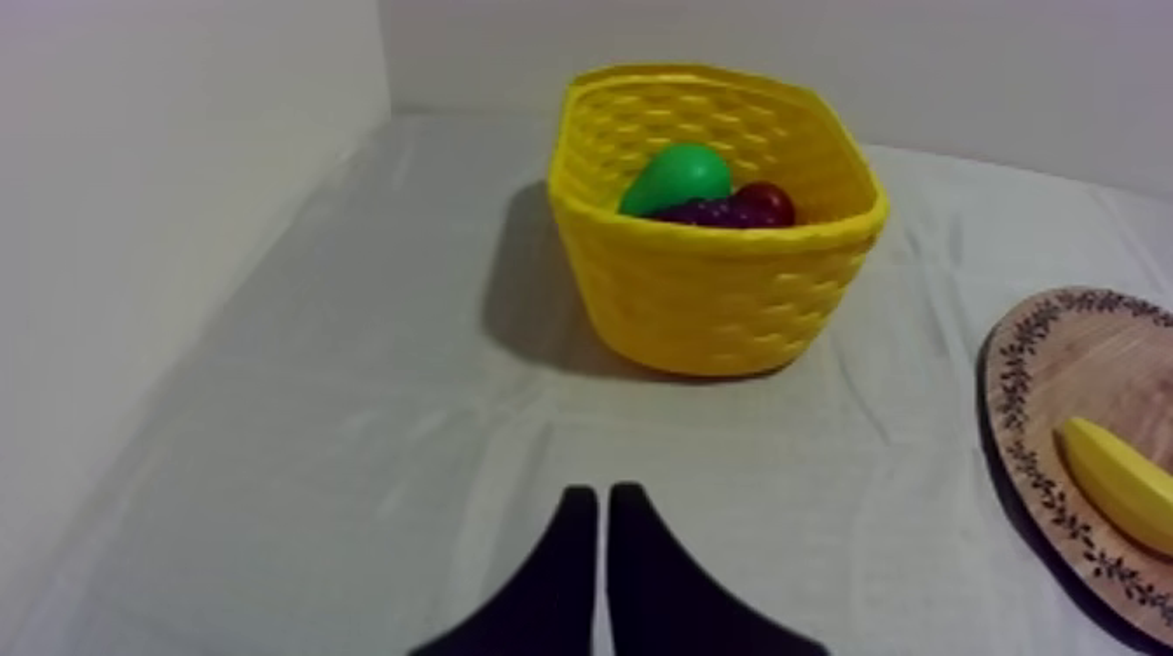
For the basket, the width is 6.7 inches.
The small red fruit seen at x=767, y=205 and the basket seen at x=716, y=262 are 6.0 inches apart.
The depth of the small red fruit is 17.6 inches.
